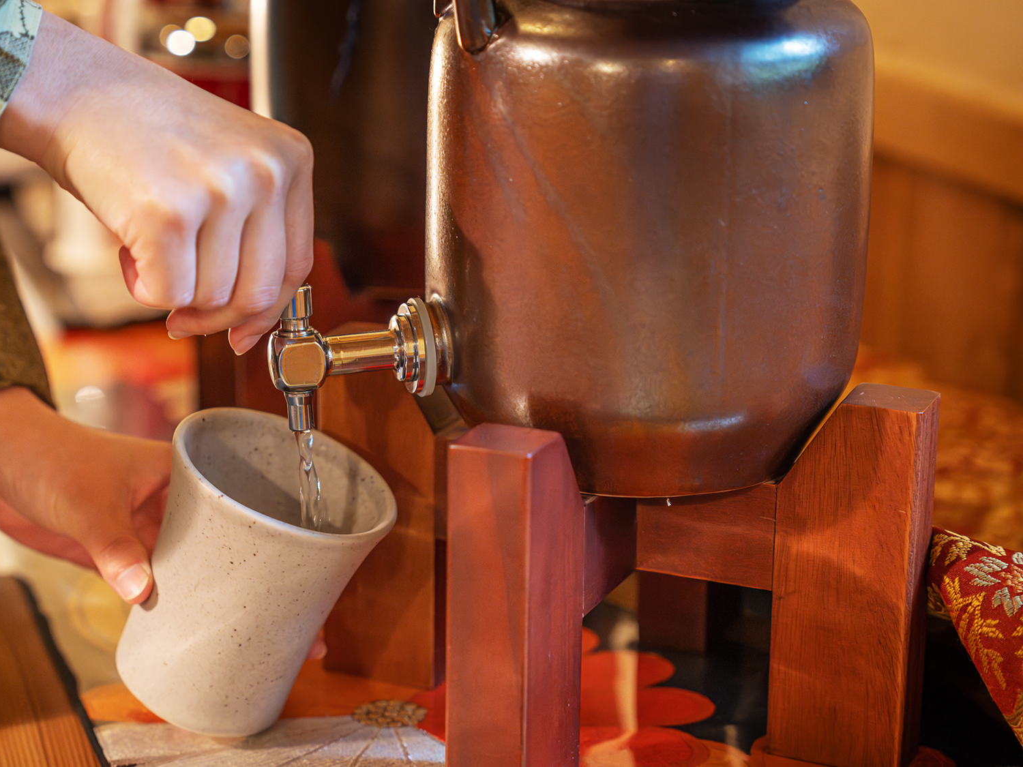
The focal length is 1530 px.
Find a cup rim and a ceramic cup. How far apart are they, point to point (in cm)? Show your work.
Cup rim: pixel (269, 520), depth ≈ 53.4 cm
Ceramic cup: pixel (244, 569), depth ≈ 54.9 cm
Offset across the image ≈ 2.1 cm
Depth offset = 54.9 - 53.4 = 1.5 cm
Straight-line distance = sqrt(offset across the image^2 + depth offset^2) = sqrt(2.1^2 + 1.5^2) = 2.6 cm
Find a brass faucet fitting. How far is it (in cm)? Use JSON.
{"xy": [356, 354], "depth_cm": 55.3}
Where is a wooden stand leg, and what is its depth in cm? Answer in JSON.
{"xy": [511, 600], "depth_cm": 51.5}
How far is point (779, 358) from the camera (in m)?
0.51
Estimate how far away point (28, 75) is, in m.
0.52
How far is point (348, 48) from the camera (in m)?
0.69
